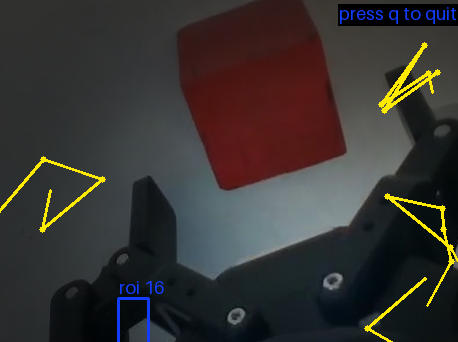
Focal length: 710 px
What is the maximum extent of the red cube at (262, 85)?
2.6 inches
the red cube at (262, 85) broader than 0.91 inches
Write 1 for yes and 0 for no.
1
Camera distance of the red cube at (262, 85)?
9.3 inches
